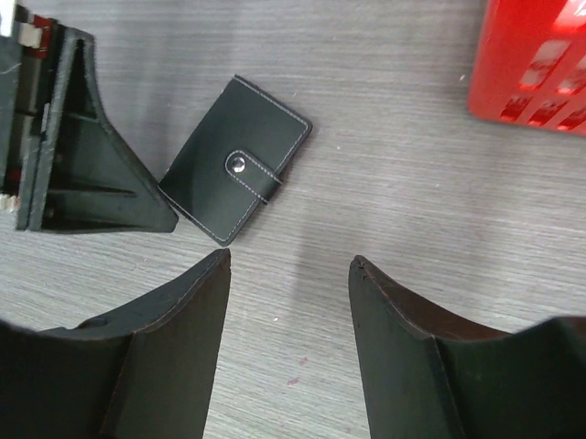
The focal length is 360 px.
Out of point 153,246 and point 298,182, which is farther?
point 153,246

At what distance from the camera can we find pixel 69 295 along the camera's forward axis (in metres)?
0.30

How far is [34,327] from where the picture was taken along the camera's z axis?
0.30m

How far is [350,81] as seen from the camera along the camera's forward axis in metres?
0.25

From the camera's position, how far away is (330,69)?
0.26 meters

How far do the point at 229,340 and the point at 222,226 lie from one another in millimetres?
83

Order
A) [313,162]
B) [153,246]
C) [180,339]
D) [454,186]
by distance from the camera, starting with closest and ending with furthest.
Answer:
[180,339] < [454,186] < [313,162] < [153,246]

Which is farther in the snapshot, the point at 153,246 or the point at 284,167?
the point at 153,246

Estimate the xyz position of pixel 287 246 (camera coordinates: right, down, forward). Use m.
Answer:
(-0.005, 0.019, 0.252)

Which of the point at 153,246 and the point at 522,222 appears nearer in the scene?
the point at 522,222

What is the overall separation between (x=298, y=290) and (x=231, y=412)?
99 millimetres

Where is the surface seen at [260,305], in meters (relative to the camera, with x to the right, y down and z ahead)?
(-0.024, 0.061, 0.253)

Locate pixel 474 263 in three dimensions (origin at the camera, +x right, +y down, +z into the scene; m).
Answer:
(0.111, 0.028, 0.219)

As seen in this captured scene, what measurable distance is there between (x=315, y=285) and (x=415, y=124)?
126mm

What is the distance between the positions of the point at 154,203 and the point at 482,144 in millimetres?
209

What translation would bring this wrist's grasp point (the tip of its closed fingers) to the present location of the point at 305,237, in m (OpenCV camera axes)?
(0.010, -0.005, 0.100)

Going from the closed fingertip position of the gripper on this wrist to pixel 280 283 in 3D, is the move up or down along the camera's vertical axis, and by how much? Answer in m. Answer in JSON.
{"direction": "down", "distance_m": 0.027}

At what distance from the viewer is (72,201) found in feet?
0.64

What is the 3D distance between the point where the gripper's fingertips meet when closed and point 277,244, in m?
0.10

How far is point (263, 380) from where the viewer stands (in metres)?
0.25

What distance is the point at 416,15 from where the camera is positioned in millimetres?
244

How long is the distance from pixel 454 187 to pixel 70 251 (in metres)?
0.31

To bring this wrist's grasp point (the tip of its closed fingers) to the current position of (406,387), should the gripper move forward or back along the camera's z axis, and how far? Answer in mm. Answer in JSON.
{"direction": "back", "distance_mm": 74}

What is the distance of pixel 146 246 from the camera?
0.28m

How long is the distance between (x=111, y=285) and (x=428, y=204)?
0.25 meters

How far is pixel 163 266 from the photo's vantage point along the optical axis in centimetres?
27.6

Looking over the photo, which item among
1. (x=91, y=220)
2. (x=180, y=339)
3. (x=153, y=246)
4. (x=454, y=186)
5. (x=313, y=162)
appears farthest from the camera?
(x=153, y=246)
